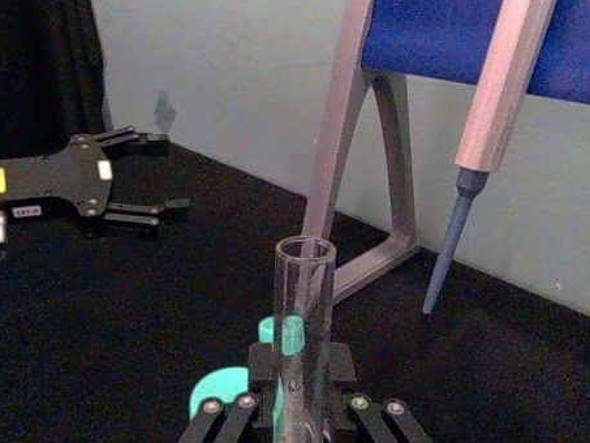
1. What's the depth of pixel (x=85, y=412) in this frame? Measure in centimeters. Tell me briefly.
About 34.4 centimetres from the camera.
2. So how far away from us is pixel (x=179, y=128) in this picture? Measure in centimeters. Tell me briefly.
82.5 centimetres or so.
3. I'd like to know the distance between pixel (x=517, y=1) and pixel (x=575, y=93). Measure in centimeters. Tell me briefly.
Roughly 5.9 centimetres in a straight line.
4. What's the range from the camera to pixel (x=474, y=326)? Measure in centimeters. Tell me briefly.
I'd say 42.9 centimetres.
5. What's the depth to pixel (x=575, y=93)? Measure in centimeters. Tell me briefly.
It's about 27.6 centimetres away.
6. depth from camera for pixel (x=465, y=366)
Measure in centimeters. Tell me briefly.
38.8 centimetres, roughly.
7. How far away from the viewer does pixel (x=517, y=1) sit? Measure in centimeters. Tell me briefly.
Depth: 26.1 centimetres.
